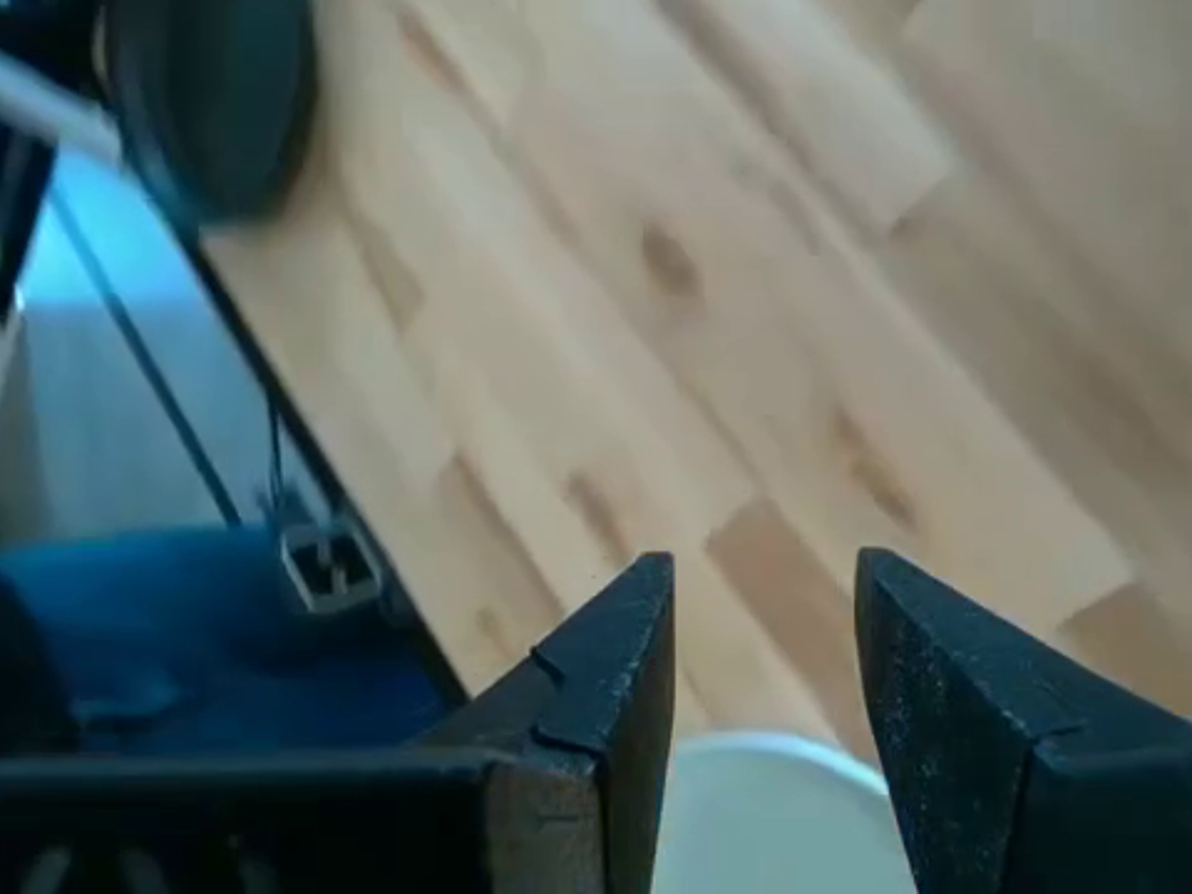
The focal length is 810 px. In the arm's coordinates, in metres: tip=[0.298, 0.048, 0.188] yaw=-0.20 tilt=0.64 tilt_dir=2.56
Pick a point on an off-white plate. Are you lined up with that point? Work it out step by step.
Off-white plate: at (756, 776)
Where the gripper would land if lowered straight down: (1055, 437)
Error right in the picture ≈ -0.105 m
Error up in the picture ≈ -0.149 m
Picture right, in the arm's axes = (cos(yaw), sin(yaw)) = (cos(-0.20), sin(-0.20)) = (0.980, -0.199)
Picture up, in the arm's axes = (-sin(yaw), cos(yaw)) = (0.199, 0.980)
Move = error right × picture right + error up × picture up = -0.105 × (0.980, -0.199) + (-0.149) × (0.199, 0.980) = (-0.133, -0.125) m
Target = tip + move = (0.298, 0.048) + (-0.133, -0.125) = (0.165, -0.077) m
Length of the move = √((-0.133)² + (-0.125)²) = 0.183 m
Lined up (within 0.02 m)? 0.183 ≥ 0.02, so no
